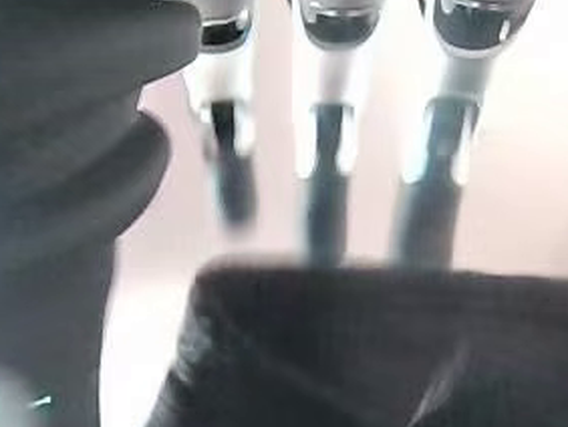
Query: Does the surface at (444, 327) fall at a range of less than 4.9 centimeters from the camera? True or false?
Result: False
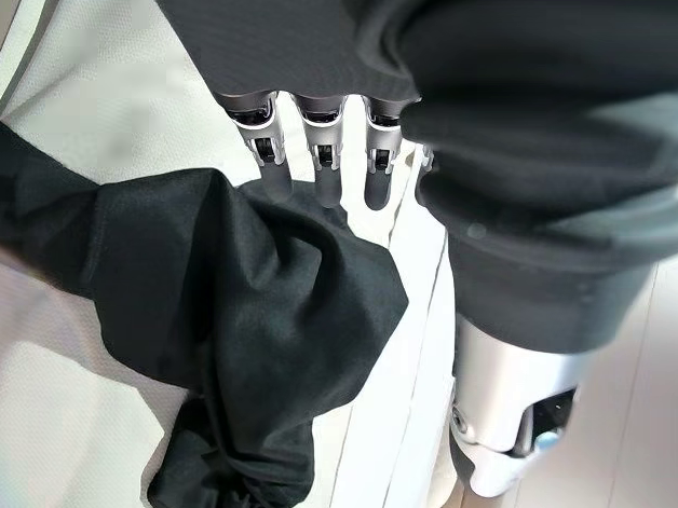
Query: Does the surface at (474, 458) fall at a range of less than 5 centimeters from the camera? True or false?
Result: False
